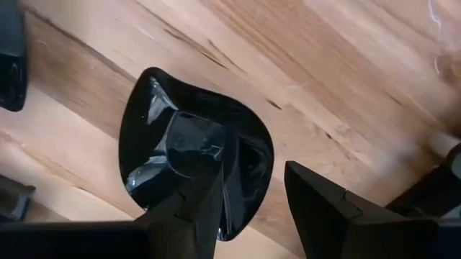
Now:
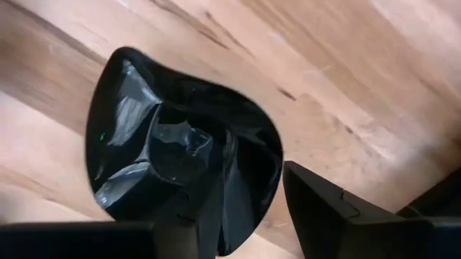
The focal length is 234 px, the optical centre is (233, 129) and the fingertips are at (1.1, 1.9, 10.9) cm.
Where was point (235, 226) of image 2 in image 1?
[235, 215]
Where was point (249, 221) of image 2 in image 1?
[245, 213]
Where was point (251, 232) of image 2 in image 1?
[247, 223]
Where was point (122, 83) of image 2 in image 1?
[150, 95]
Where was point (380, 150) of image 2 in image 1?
[357, 154]
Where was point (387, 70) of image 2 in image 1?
[357, 86]
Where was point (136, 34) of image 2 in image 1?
[155, 57]
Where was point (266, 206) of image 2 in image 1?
[259, 201]
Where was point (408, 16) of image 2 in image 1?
[369, 42]
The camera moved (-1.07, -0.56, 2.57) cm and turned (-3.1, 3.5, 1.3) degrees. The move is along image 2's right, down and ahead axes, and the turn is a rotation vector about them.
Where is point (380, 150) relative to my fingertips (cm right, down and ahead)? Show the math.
In image 1: (357, 154)
Lens distortion: small
Without the rotation = (357, 154) rotated by (3.1, -3.5, -1.3) degrees = (339, 138)
Parallax in x = 339 - 380 = -41 px
Pixels from centre = 339 - 233 = 106 px
Depth = (focal length * move right - pixels from centre * move ahead) / parallax = (234 * (-1.07) - 106 * 2.57) / (-41) = (-250.38 - 272.42) / (-41) = -522.8 / (-41) = 12.8 cm
Right of the camera = (x - centre x) * depth / focal length = (380 - 233) * 12.8 / 234 = 8.0 cm
Down from the camera = (y - centre y) * depth / focal length = (150 - 129) * 12.8 / 234 = 1.1 cm
From the fingertips = (right, down, depth) - fingertips = (8.0, 1.1, 12.8) - (1.1, 1.9, 10.9) = (6.9, -0.8, 1.9) cm
Between the fingers? no
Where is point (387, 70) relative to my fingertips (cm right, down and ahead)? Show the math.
In image 1: (357, 86)
Lens distortion: small
Without the rotation = (357, 86) rotated by (3.1, -3.5, -1.3) degrees = (339, 72)
Parallax in x = 339 - 387 = -48 px
Pixels from centre = 339 - 233 = 106 px
Depth = (focal length * move right - pixels from centre * move ahead) / parallax = (234 * (-1.07) - 106 * 2.57) / (-48) = (-250.38 - 272.42) / (-48) = -522.8 / (-48) = 10.9 cm
Right of the camera = (x - centre x) * depth / focal length = (387 - 233) * 10.9 / 234 = 7.2 cm
Down from the camera = (y - centre y) * depth / focal length = (70 - 129) * 10.9 / 234 = -2.7 cm
From the fingertips = (right, down, depth) - fingertips = (7.2, -2.7, 10.9) - (1.1, 1.9, 10.9) = (6.1, -4.6, 0.0) cm
Between the fingers? no
